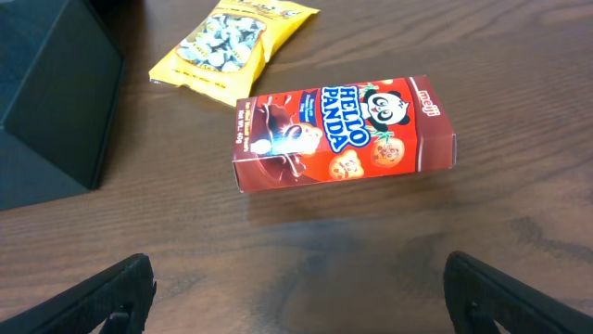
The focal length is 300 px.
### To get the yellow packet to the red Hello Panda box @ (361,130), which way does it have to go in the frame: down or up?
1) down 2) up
1

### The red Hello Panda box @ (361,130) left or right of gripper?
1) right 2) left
1

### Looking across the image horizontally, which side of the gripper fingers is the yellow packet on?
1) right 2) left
2

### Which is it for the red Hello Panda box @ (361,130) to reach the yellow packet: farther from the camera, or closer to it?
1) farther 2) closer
1

